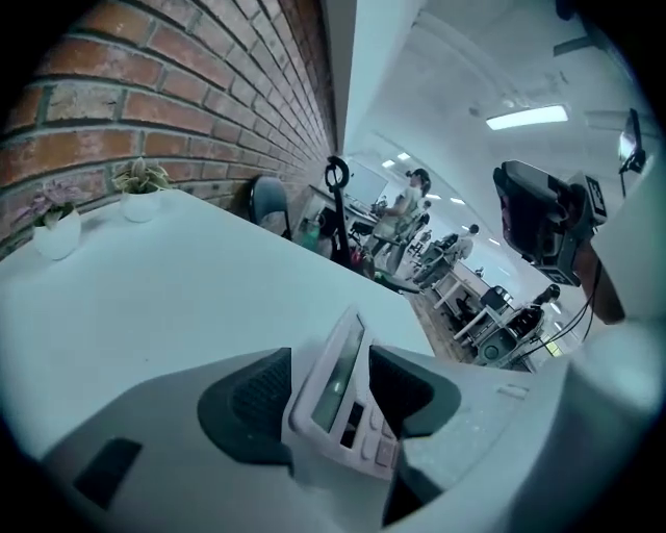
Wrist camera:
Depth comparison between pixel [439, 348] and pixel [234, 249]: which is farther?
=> Pixel [439, 348], by depth.
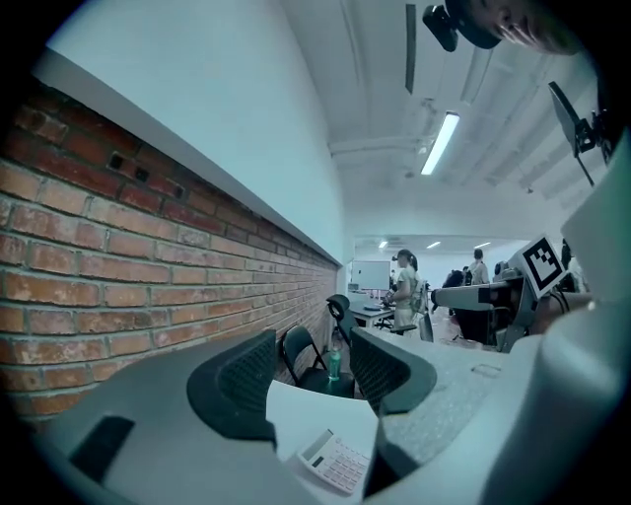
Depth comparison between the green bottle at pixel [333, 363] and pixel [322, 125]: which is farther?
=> Pixel [322, 125], by depth.
